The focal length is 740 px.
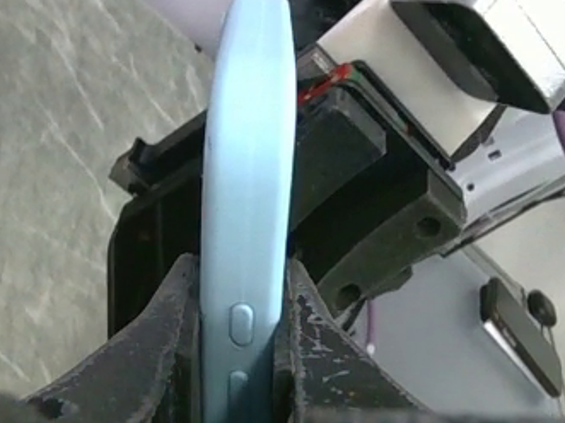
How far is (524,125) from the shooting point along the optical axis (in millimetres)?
482

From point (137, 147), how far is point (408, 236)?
0.097m

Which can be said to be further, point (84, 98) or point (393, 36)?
point (84, 98)

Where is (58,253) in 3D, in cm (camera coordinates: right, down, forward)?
(-14.0, 2.6, 46.3)

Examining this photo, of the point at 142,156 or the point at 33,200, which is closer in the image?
the point at 142,156

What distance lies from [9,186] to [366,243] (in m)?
0.311

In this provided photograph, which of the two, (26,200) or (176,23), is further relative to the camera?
(176,23)

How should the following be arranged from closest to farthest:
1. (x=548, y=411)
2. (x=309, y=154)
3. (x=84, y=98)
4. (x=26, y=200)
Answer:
(x=309, y=154), (x=26, y=200), (x=84, y=98), (x=548, y=411)

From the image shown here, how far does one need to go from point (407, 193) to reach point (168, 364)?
0.465 feet

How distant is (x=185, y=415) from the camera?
73 mm

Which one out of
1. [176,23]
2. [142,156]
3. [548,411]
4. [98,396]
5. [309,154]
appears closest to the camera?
[98,396]

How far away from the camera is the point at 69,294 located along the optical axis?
453 millimetres

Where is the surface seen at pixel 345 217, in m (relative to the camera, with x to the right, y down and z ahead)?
(0.019, 0.002, 0.228)

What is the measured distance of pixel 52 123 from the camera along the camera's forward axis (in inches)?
20.45

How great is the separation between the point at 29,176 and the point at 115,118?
11.4 centimetres

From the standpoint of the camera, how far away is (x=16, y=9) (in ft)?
1.816

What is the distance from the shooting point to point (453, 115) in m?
0.226

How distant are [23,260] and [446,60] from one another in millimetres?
317

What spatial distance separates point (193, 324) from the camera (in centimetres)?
10.5

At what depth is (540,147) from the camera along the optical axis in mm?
483

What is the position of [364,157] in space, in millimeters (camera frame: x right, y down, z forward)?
(23, -15, 205)

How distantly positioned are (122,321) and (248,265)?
0.146 m

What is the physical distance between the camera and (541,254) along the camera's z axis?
116.4cm
